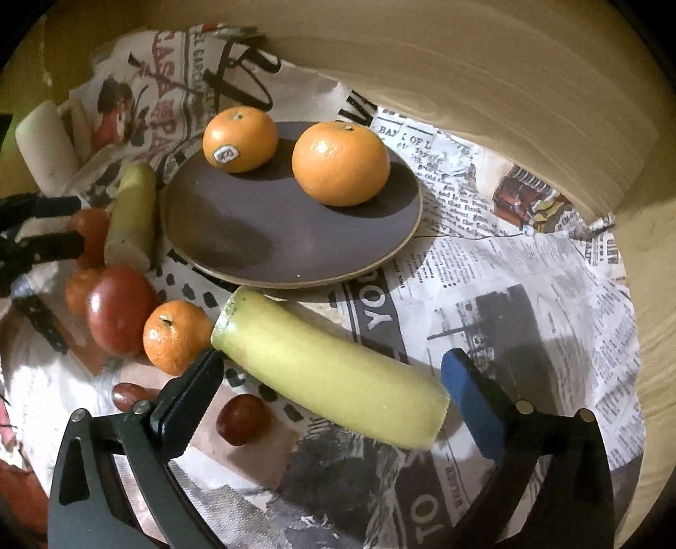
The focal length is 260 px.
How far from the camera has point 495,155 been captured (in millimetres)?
225

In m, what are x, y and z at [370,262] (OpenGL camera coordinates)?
(0.021, 0.010, -0.142)

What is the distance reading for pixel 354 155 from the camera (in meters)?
0.143

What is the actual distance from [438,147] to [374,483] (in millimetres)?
304

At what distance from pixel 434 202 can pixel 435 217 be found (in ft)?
0.083

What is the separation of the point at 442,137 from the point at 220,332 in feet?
0.926

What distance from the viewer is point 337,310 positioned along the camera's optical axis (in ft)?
0.471

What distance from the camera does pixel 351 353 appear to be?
10.3cm

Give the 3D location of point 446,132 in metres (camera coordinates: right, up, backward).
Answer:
(0.129, 0.166, -0.239)

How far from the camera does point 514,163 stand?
222 mm

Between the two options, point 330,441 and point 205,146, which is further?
point 205,146

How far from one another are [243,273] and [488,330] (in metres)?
0.152

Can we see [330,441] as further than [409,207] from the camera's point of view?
No

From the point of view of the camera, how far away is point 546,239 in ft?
0.683

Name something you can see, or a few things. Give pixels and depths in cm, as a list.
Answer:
- newspaper (507, 275): 16.9 cm
- plain orange (340, 164): 14.4 cm
- dark plate (275, 237): 16.2 cm
- stickered orange (240, 138): 16.2 cm
- red tomato (121, 311): 9.5 cm
- small mandarin (176, 337): 9.8 cm

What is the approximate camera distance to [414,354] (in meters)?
0.135

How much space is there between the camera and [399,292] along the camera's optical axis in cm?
15.5

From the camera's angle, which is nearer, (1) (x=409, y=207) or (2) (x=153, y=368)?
(2) (x=153, y=368)
